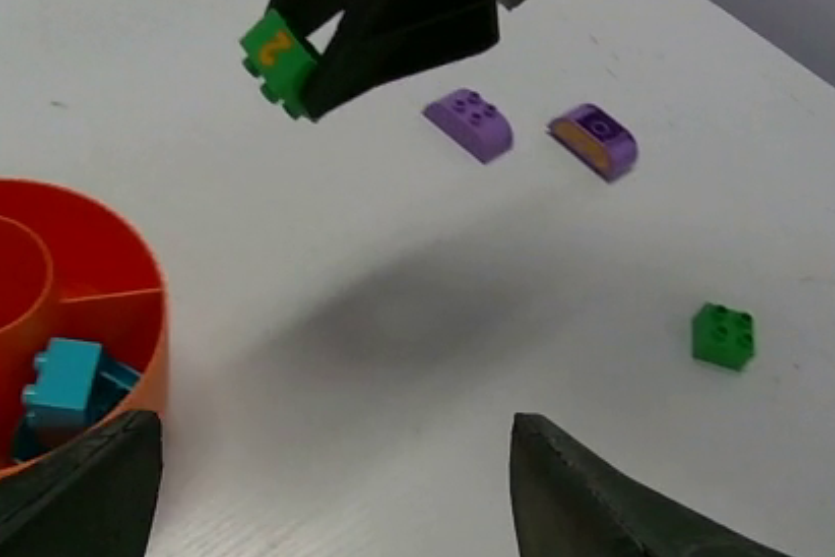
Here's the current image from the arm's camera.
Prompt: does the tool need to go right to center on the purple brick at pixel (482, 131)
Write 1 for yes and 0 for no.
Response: 1

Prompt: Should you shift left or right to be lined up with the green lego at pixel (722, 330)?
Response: right

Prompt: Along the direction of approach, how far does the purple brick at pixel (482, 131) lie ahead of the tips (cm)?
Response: 38.3

